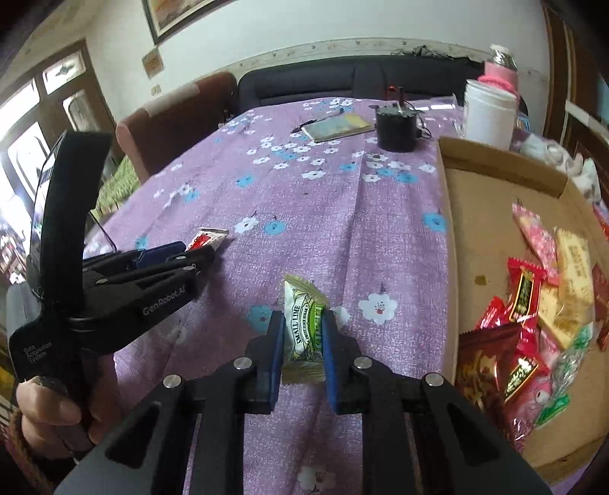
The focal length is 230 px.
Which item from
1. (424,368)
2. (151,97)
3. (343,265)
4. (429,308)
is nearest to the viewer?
(424,368)

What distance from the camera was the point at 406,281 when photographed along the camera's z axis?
15.1cm

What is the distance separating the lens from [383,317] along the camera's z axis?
0.140 metres

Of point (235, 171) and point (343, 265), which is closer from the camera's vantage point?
point (343, 265)

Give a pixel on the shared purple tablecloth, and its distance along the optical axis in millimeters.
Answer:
(305, 213), 219 millimeters

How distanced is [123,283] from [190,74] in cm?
229.4

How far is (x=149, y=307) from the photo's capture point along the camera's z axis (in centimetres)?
9.4

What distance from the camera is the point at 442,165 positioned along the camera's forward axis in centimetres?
16.8

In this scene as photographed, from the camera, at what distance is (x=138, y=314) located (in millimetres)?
86

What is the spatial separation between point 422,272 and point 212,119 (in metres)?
1.646

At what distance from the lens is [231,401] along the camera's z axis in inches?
2.23

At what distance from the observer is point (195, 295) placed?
0.129 metres

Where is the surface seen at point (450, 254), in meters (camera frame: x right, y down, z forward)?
(0.103, -0.001, 0.140)

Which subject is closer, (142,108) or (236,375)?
(236,375)

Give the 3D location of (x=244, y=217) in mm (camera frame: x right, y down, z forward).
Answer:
(-60, -40, 234)

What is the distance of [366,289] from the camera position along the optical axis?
0.155 meters

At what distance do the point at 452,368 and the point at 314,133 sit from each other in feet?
1.206

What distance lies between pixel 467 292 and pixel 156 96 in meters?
2.845
